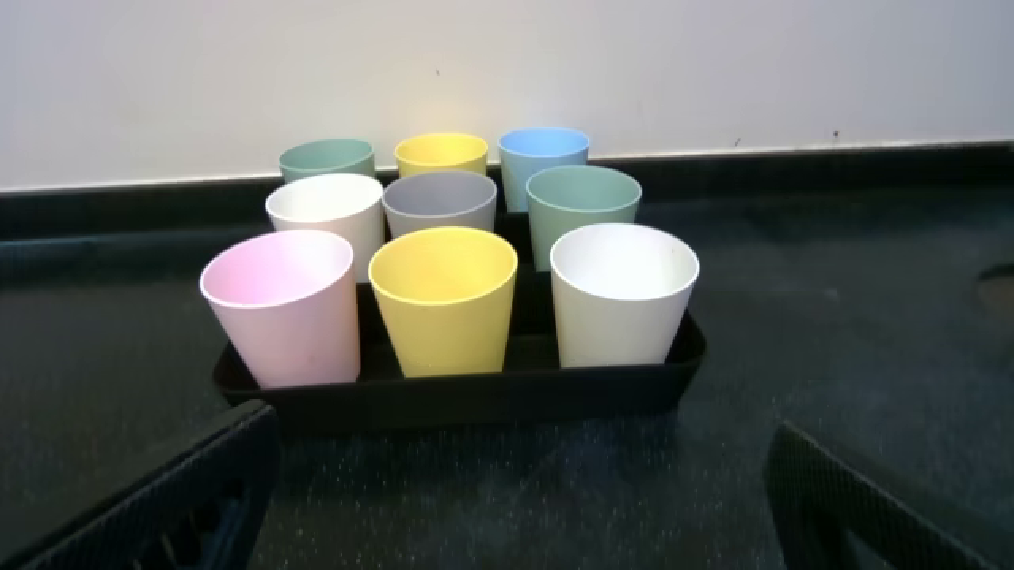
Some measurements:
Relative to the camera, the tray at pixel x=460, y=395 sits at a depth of 27 centimetres.
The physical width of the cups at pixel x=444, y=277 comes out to 7 centimetres.
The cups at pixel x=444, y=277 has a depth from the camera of 31 centimetres.
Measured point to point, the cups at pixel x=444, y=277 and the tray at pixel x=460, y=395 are 7 centimetres apart.
